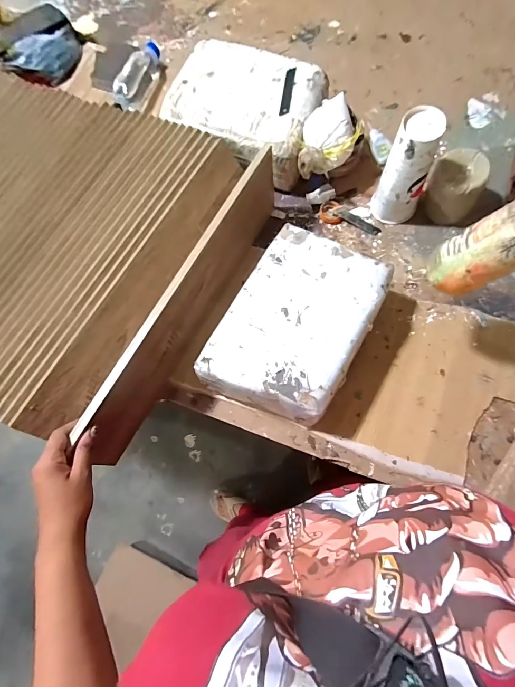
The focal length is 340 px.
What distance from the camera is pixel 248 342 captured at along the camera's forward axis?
49.2cm

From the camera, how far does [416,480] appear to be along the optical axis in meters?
0.487

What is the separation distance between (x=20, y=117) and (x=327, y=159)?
0.554 meters

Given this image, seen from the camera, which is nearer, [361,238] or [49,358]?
[49,358]

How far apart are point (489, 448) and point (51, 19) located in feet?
4.091

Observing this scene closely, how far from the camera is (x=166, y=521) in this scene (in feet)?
4.465

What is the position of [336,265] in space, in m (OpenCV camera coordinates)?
(0.123, -0.116, 0.526)

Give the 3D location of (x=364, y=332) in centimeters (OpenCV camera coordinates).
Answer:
(15.8, -1.3, 49.1)

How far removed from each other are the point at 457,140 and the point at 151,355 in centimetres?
72.8

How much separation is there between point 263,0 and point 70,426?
1.029m

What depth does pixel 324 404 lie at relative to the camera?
0.456 m

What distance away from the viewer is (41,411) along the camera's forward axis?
49.1cm

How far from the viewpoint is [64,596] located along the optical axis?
0.337m

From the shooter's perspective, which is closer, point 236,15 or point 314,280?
point 314,280

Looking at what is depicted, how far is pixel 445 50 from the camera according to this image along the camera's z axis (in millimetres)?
772

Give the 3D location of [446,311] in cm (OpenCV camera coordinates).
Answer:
(33.6, -5.4, 58.9)

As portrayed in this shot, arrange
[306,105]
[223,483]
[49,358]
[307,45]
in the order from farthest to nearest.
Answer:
1. [223,483]
2. [307,45]
3. [306,105]
4. [49,358]

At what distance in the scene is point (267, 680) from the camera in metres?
0.150

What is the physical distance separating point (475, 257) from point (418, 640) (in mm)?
370

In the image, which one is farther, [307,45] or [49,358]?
[307,45]

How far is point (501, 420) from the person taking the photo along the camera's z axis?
1.682 feet

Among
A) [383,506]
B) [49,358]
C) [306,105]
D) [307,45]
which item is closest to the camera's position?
[383,506]

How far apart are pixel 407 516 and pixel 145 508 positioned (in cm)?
148.2
